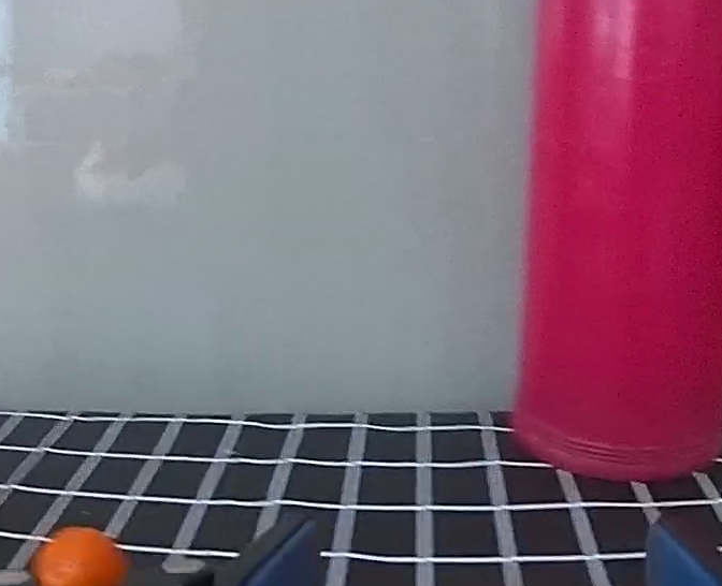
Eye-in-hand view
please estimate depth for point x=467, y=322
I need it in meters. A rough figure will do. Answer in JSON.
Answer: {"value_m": 0.53}
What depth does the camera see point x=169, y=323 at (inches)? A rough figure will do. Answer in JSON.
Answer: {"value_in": 21}
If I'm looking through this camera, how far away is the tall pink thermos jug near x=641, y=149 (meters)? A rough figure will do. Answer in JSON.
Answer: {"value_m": 0.39}
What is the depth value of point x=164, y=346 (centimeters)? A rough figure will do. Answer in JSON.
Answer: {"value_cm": 55}
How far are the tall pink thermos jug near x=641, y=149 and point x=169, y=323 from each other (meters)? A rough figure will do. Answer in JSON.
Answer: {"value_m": 0.33}
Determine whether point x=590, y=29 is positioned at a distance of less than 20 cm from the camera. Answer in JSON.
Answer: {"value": false}
